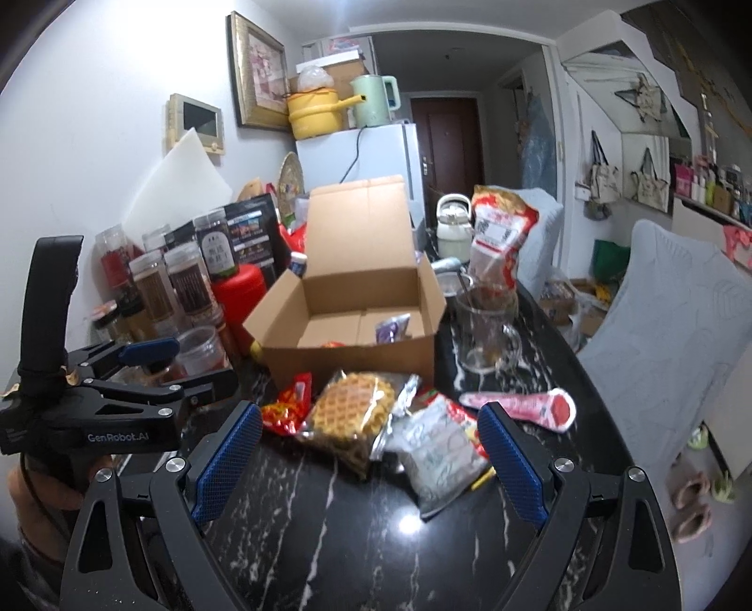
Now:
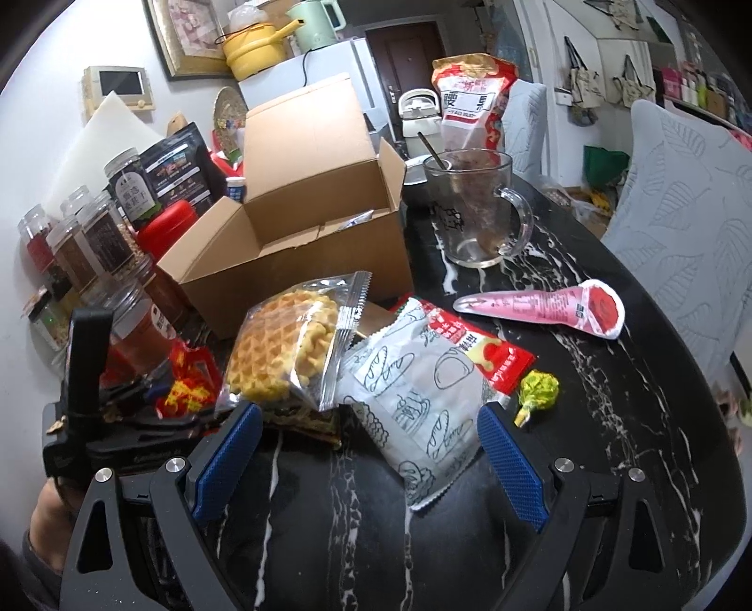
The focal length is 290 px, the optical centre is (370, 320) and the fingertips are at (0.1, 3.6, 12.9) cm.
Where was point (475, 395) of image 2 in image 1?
[468, 457]
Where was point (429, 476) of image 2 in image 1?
[435, 498]
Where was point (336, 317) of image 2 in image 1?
[393, 404]
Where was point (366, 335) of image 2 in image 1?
[411, 414]
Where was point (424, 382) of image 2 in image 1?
[442, 445]
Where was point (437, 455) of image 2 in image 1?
[442, 486]
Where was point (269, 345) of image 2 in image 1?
[348, 409]
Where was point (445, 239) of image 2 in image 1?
[460, 345]
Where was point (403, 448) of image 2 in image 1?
[425, 479]
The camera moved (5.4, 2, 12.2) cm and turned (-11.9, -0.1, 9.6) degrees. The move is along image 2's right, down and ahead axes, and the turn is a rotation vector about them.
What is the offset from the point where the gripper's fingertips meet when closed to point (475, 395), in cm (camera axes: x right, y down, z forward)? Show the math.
Match in image 1: (468, 457)
Lens distortion: too large to triangulate
Estimated depth ≈ 14.8 cm
Right of the camera ≈ 5.8 cm
Down from the camera ≈ 4.1 cm
From the fingertips = (right, down, depth) - fingertips = (5.8, 4.1, 14.8) - (0.1, 3.6, 12.9) = (5.7, 0.5, 1.9) cm
Between the fingers? no
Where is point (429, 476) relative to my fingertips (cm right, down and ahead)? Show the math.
Match in image 1: (435, 498)
Lens distortion: too large to triangulate
Estimated depth ≈ 13.7 cm
Right of the camera ≈ 3.2 cm
Down from the camera ≈ 8.3 cm
From the fingertips = (right, down, depth) - fingertips = (3.2, 8.3, 13.7) - (0.1, 3.6, 12.9) = (3.1, 4.7, 0.8) cm
Between the fingers? no
